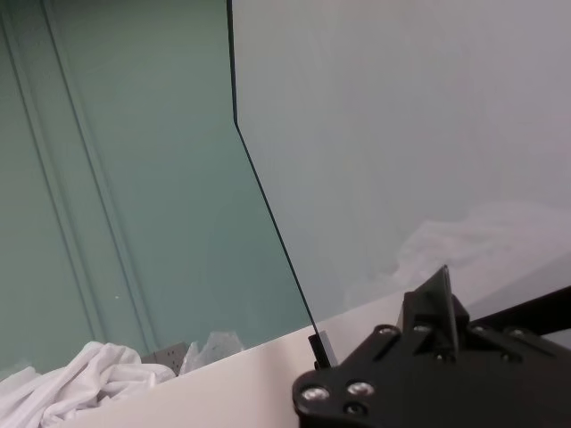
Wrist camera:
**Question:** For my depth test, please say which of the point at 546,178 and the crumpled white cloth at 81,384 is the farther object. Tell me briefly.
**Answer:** Probably the crumpled white cloth at 81,384.

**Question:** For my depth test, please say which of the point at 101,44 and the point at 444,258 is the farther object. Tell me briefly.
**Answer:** Probably the point at 101,44.

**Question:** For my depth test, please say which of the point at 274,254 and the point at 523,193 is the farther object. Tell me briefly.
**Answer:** Probably the point at 274,254.

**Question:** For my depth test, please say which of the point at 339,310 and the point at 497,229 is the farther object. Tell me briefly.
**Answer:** Probably the point at 339,310.

